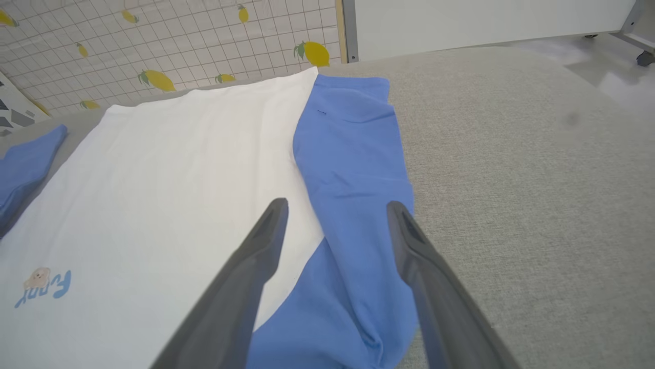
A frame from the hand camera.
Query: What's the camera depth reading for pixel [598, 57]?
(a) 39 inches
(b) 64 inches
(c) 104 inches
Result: a
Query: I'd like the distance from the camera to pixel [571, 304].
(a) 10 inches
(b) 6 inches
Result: b
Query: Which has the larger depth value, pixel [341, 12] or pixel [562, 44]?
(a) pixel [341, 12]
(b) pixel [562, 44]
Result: b
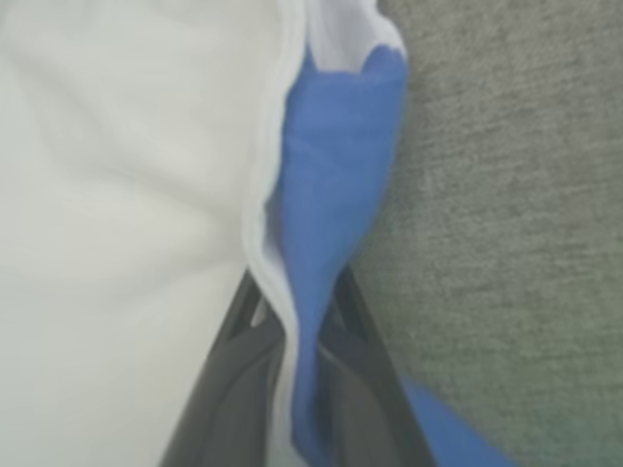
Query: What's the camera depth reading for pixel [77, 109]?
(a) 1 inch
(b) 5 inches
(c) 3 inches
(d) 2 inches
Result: b
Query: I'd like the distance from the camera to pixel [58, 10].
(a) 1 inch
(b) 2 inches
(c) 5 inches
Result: c
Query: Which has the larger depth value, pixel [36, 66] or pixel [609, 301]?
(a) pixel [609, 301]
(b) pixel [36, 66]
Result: b
